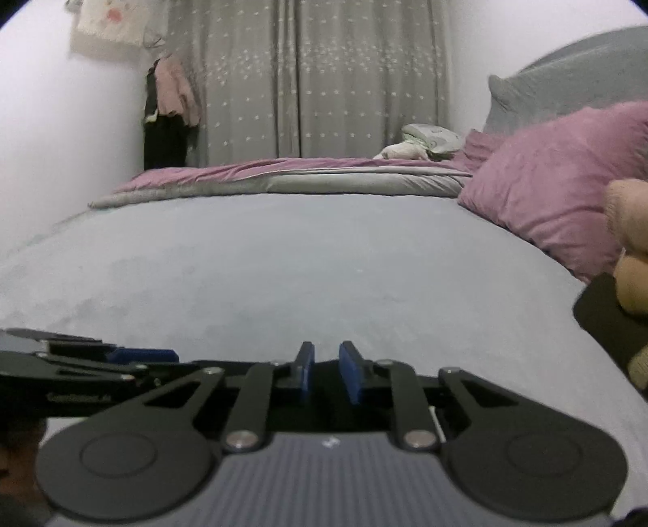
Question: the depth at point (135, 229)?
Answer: roughly 70.1 centimeters

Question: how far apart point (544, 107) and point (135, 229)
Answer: roughly 145.1 centimeters

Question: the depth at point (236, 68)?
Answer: roughly 206.7 centimeters

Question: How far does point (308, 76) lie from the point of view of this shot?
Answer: roughly 208.6 centimeters

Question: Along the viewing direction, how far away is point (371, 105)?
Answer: roughly 216.7 centimeters

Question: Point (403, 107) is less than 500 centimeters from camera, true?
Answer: yes

